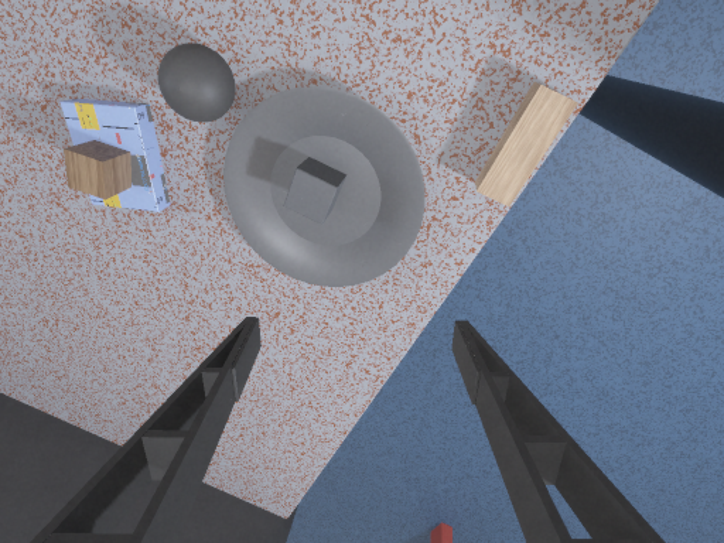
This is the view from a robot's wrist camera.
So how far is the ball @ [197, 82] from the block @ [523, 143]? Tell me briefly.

Somewhere around 244 mm.

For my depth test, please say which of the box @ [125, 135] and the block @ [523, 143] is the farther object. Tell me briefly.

Probably the box.

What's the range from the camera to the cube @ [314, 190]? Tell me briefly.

Roughly 334 mm.

